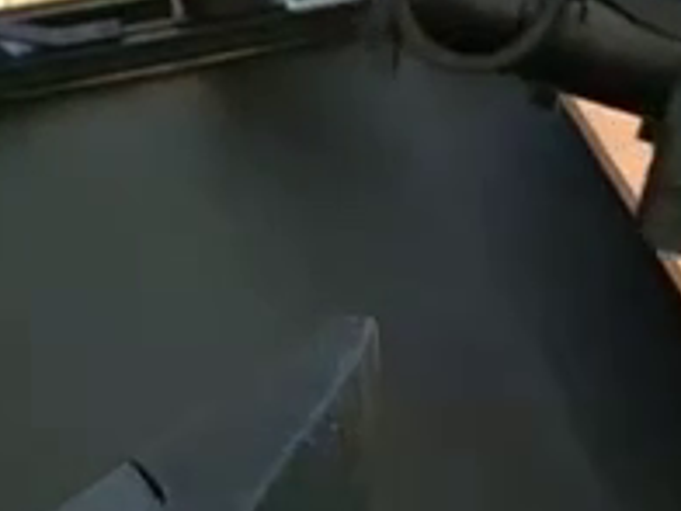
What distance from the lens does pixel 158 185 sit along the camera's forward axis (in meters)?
0.608

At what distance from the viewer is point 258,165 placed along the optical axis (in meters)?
0.611

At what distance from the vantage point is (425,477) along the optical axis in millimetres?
443

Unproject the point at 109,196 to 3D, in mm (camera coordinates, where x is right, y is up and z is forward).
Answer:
(-115, 31, 606)

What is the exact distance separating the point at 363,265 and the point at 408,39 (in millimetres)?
153

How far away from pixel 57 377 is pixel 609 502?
240mm

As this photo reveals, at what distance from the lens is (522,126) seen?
23.85 inches

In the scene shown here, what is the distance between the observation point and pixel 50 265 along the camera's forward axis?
57.0cm

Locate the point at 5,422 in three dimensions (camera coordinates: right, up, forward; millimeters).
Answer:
(-134, -67, 496)

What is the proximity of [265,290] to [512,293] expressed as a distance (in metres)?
0.113

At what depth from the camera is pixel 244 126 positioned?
2.105 ft

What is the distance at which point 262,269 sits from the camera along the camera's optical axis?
546 mm

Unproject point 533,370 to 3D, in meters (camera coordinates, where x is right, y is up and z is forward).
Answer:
(0.082, -0.048, 0.474)

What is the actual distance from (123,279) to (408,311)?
0.138 m

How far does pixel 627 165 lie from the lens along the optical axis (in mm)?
499

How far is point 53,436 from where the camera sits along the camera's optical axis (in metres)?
0.487
